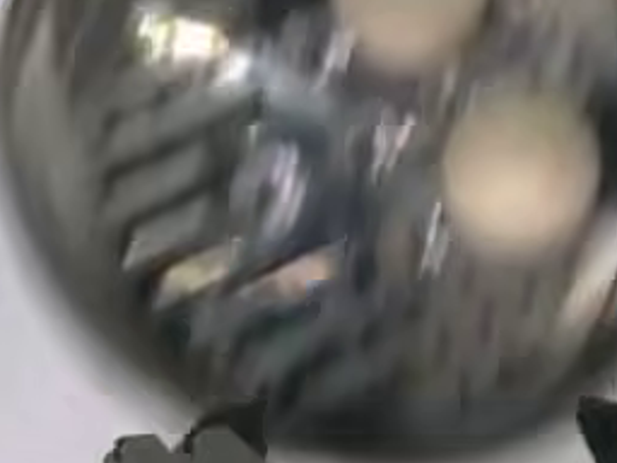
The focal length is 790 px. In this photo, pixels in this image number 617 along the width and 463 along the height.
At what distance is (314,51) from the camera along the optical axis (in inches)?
15.06

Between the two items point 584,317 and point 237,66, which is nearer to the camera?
point 584,317

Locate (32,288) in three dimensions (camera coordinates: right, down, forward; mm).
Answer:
(-169, 35, 507)

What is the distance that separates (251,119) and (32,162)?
0.103m

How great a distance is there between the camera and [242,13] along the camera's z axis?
38.4cm

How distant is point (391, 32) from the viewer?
0.377 meters

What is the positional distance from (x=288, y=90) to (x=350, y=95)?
0.030 meters

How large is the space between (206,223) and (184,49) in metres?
0.083

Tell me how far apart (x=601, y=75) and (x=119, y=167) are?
0.226 m

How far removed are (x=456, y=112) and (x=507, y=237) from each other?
0.068 meters

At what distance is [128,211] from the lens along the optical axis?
0.374m

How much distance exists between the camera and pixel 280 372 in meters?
0.359

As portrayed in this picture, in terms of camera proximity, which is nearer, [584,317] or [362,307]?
[584,317]

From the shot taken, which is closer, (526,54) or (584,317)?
(584,317)

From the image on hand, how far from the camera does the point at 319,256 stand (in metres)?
0.371

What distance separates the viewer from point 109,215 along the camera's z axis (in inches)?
14.60

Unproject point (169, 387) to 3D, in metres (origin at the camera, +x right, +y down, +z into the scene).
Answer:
(-0.059, 0.067, 0.352)

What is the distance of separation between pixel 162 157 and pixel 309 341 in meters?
0.109

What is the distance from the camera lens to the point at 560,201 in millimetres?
343

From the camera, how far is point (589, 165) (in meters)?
0.341

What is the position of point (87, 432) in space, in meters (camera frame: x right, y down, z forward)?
(-0.132, 0.121, 0.494)
